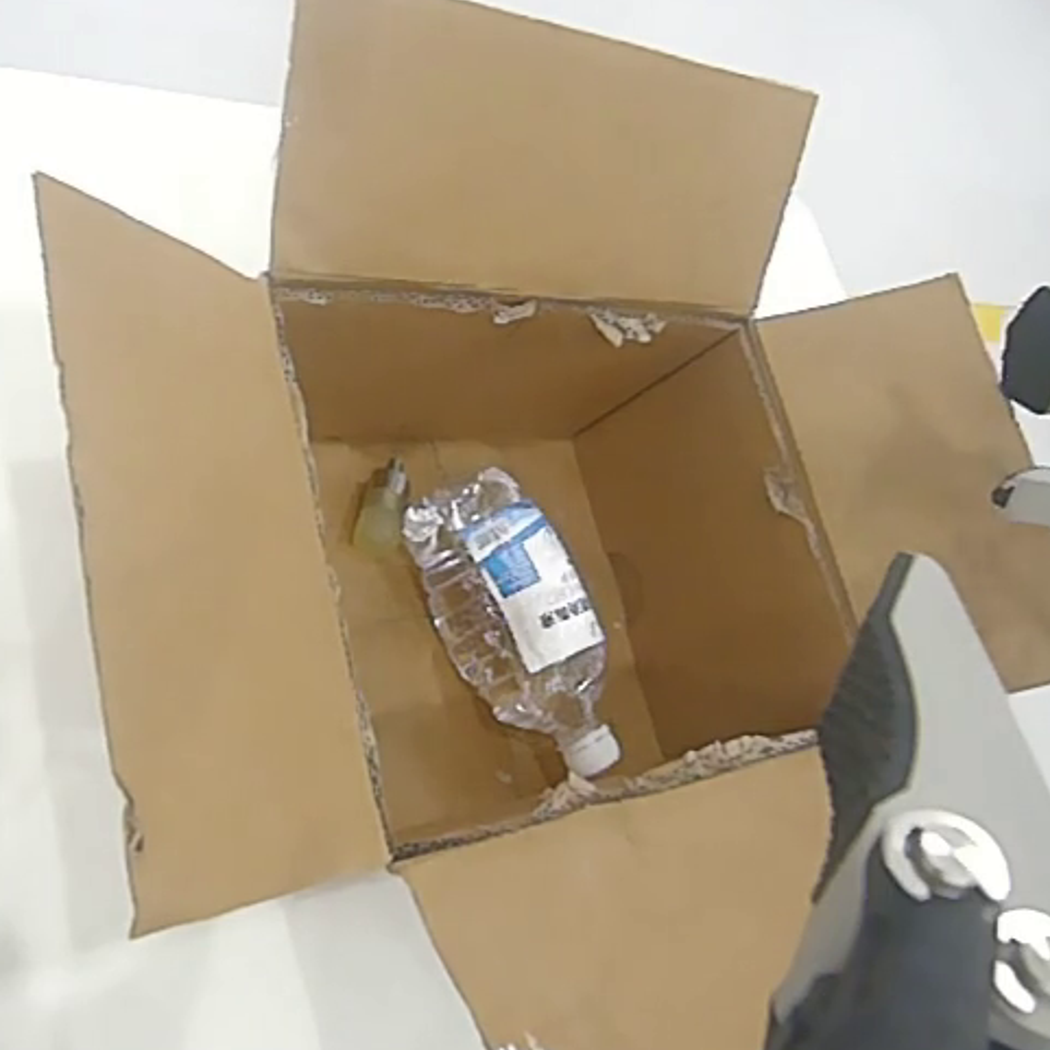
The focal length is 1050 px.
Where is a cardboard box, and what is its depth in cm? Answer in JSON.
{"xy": [520, 223], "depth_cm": 47.3}
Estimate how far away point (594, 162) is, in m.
0.480
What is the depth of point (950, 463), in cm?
55.5
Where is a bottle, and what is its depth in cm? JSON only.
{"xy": [511, 607], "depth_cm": 56.6}
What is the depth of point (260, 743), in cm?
32.4
